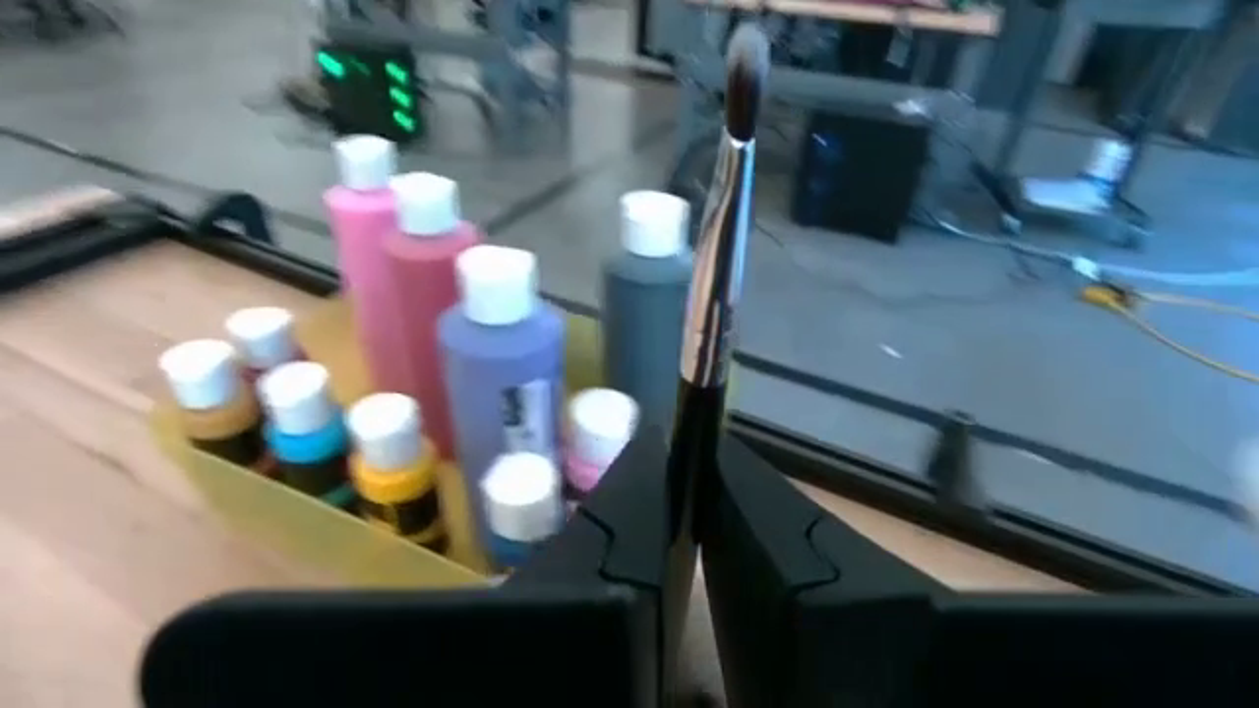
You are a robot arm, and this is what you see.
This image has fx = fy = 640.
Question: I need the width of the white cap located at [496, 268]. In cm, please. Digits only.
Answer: 2.8

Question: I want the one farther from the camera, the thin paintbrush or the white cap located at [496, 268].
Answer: white cap

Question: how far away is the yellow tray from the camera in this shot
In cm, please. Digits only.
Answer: 28.7

